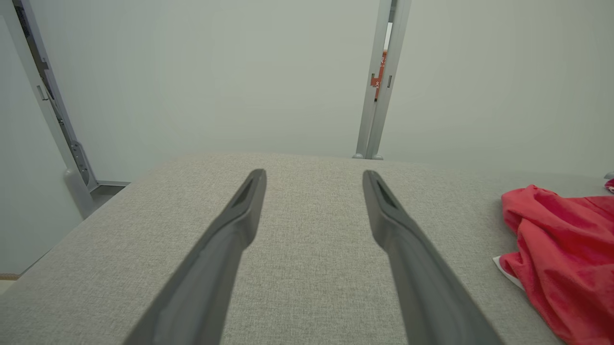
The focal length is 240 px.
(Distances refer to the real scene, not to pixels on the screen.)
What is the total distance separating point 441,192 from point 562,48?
0.71m

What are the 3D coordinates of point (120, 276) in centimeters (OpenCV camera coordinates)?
(-18.5, 11.1, 22.4)

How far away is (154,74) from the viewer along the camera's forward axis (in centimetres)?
69.0

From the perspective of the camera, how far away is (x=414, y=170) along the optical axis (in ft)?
1.46

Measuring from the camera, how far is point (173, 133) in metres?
0.78

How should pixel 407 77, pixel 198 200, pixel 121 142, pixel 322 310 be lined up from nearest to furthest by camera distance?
pixel 322 310, pixel 198 200, pixel 407 77, pixel 121 142

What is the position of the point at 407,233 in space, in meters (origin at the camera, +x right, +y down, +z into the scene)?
(0.031, 0.021, 0.072)

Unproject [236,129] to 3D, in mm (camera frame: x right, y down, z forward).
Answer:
(-230, -118, 771)

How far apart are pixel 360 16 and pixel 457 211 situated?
1.821ft

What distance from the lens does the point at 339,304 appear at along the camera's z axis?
0.687 ft

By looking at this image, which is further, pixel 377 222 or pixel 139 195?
pixel 139 195

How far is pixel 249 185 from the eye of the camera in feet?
0.32

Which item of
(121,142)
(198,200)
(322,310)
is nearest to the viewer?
(322,310)

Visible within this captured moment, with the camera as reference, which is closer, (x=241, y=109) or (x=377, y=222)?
(x=377, y=222)

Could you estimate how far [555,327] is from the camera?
188 mm

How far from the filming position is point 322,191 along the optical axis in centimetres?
35.7

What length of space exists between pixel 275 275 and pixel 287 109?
0.59m

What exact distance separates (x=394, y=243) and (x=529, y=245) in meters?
0.26

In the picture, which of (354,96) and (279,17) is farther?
(354,96)

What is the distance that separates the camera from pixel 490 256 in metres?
0.26

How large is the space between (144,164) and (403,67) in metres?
0.93

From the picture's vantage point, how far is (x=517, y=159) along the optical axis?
814mm

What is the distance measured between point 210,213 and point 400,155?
26.96 inches
